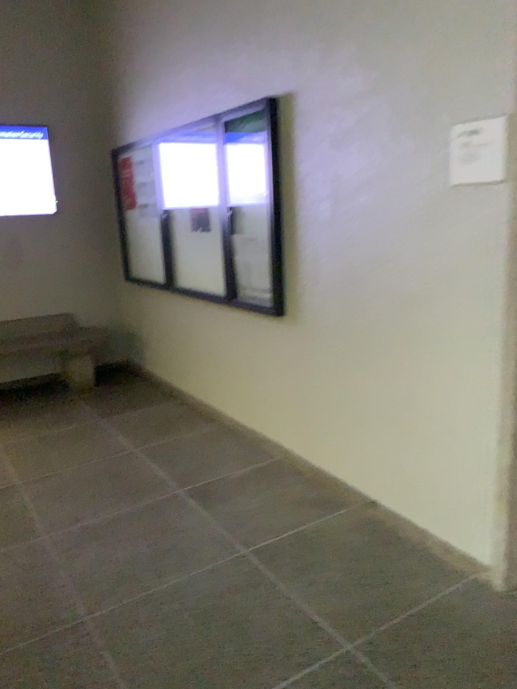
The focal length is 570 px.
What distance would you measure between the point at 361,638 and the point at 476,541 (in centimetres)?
62

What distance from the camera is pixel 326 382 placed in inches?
116

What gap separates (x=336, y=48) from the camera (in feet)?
8.20

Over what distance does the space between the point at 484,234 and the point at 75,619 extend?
2.03 meters

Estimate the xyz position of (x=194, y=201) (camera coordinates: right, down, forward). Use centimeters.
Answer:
(-43, -91, 387)

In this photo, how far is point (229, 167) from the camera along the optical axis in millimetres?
3379

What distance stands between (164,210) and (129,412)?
1.54 meters

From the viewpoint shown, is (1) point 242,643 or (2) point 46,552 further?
(2) point 46,552

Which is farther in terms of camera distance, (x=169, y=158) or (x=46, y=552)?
(x=169, y=158)

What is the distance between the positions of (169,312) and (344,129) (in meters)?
2.42

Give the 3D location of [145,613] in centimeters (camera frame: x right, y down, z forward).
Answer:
(-41, 102, 212)

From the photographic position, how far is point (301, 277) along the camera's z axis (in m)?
2.99

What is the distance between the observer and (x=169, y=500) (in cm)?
293

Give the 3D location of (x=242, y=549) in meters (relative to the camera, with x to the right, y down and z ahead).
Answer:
(-0.07, 0.92, 2.48)

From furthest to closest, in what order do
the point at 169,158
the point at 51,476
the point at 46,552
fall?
the point at 169,158
the point at 51,476
the point at 46,552

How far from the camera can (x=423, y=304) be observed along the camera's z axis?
230cm

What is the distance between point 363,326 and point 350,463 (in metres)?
0.73

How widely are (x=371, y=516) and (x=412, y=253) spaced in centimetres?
125

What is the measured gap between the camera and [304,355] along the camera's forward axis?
3.08 metres

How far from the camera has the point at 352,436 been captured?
2.82 metres

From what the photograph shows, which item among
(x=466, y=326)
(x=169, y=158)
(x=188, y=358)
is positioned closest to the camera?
(x=466, y=326)

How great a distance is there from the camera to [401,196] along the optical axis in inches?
90.7
